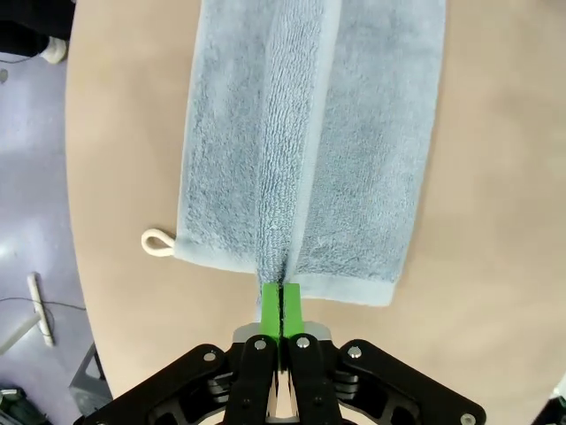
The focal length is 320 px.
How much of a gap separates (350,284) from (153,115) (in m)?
0.202

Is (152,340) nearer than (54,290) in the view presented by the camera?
Yes

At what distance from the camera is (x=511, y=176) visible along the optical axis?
0.211m

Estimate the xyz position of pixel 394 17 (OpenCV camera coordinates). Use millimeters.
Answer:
(80, -141, 184)

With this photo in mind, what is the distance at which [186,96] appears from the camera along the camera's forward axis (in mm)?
217

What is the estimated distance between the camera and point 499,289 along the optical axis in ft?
0.790

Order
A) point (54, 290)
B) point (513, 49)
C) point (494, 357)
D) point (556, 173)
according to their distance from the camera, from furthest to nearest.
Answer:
point (54, 290), point (494, 357), point (556, 173), point (513, 49)

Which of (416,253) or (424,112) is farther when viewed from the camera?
(416,253)

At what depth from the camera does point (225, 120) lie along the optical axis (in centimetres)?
21.9

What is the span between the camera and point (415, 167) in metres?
0.217

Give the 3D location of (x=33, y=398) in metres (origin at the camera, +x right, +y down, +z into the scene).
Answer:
(-2.173, 1.570, 1.866)

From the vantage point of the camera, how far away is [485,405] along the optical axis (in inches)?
11.42

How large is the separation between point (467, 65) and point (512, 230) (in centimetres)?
14.1

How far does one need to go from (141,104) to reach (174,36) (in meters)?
0.058

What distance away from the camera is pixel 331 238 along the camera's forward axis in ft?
0.771

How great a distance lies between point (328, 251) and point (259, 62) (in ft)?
0.478

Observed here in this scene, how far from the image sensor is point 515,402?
288 millimetres

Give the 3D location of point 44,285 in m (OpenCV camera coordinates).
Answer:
(-1.301, 0.363, 1.403)

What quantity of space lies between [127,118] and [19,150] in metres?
1.529

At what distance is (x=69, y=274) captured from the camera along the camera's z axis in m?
1.356

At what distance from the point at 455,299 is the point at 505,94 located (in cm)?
17.7

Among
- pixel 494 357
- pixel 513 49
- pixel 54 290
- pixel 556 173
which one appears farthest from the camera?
pixel 54 290

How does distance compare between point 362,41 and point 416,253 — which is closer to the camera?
point 362,41
